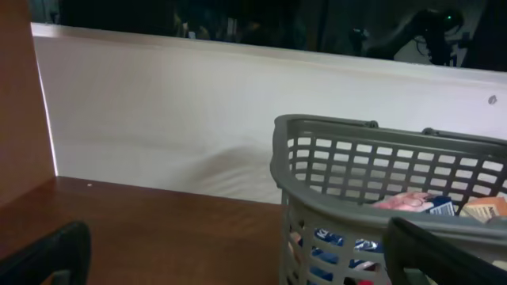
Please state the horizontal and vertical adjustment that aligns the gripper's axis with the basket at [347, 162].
Right 16.9 cm, down 16.5 cm.
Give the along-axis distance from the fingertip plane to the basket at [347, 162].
33.2 cm.
